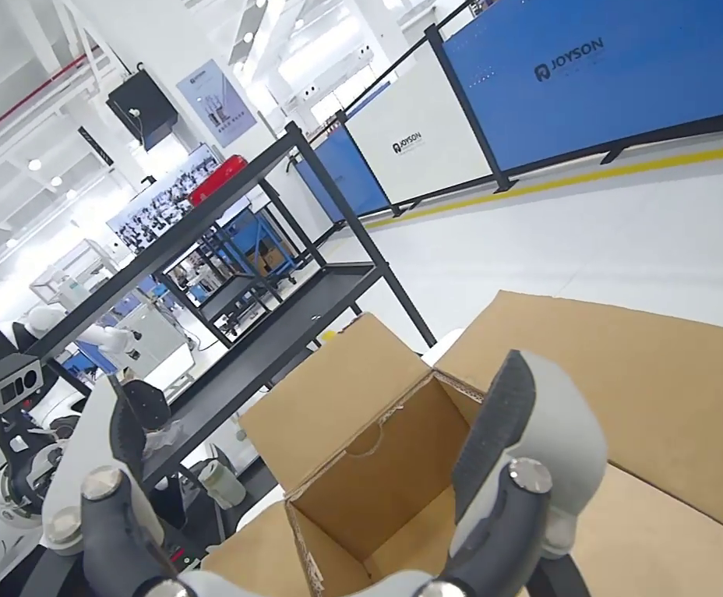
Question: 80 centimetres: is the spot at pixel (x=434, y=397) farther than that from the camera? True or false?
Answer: false

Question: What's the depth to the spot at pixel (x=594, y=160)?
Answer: approx. 247 centimetres

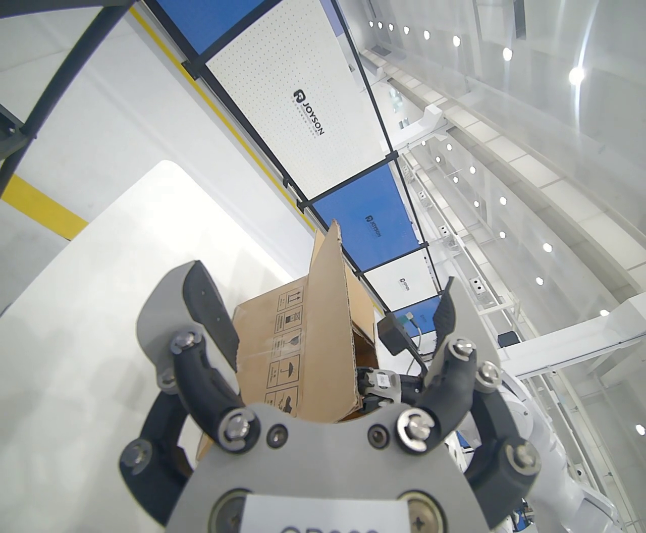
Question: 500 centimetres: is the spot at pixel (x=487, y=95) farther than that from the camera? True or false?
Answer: true

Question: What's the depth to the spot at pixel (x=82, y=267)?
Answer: approx. 25 centimetres

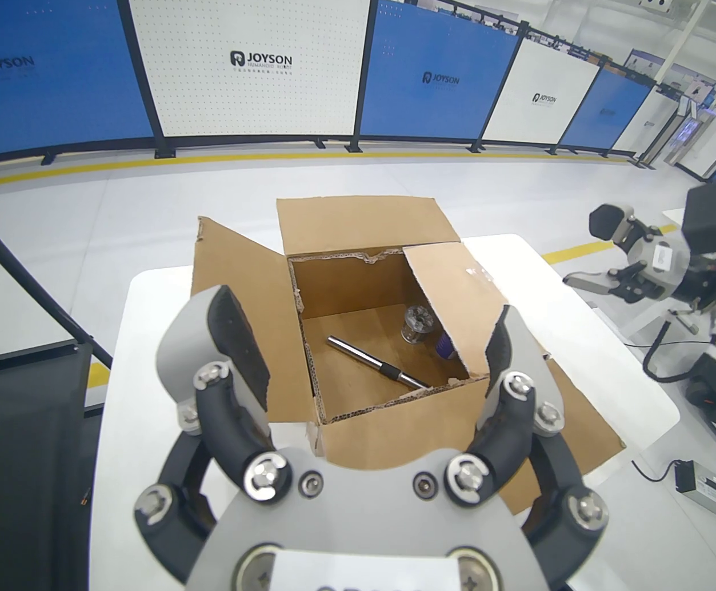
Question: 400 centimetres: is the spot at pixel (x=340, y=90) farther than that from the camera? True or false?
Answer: false

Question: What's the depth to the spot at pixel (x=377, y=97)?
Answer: approx. 218 centimetres

